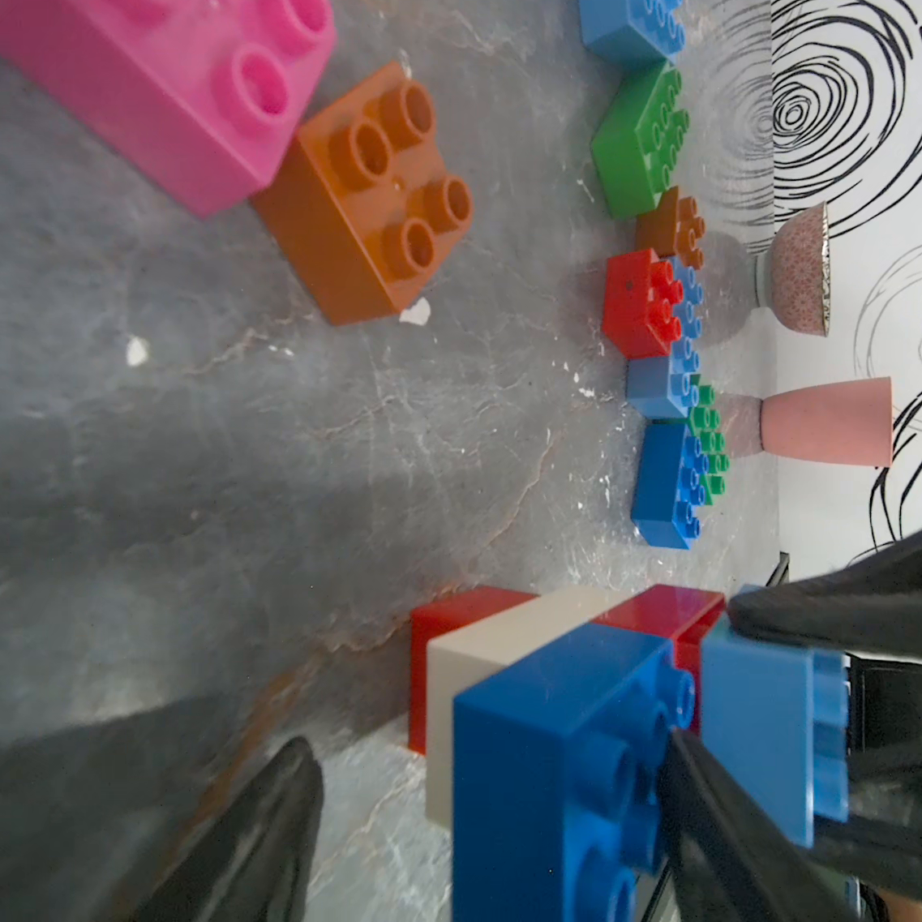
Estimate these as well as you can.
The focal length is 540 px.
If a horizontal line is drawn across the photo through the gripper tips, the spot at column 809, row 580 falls above it.
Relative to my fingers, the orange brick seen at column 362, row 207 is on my left.
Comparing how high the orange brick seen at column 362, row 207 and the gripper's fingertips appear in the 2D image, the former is higher.
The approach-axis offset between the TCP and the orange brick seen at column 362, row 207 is 4cm.
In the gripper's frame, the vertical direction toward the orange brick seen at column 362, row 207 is up.
